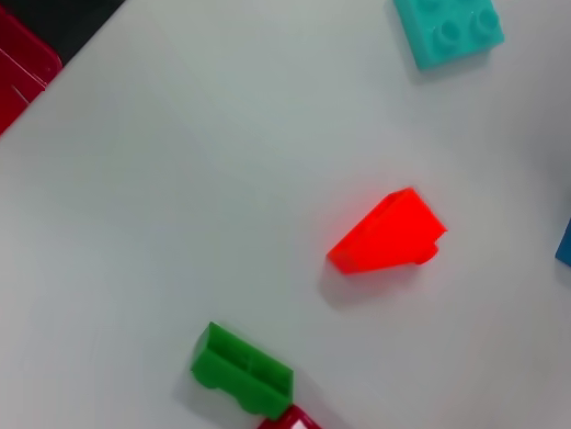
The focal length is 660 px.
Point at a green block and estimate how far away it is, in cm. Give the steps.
Position in the image: (231, 367)
Edge pixels: (196, 346), (291, 403)
Span in pixels = √((291 - 196)² + (403 - 346)²) = 111 px
True span ≈ 3.3 cm
Depth = focal length × true span / span in pixels = 660 × 3.3 / 111 = 19.6 cm
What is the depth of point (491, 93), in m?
0.245
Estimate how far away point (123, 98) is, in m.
0.215
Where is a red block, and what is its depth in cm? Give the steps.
Position in the image: (399, 233)
Edge pixels: (362, 272), (429, 208)
Span in pixels = √((429 - 362)² + (272 - 208)²) = 93 px
True span ≈ 3.1 cm
Depth = focal length × true span / span in pixels = 660 × 3.1 / 93 = 22.0 cm
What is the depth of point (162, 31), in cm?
22.1
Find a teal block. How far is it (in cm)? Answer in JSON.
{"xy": [450, 21], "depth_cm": 23.3}
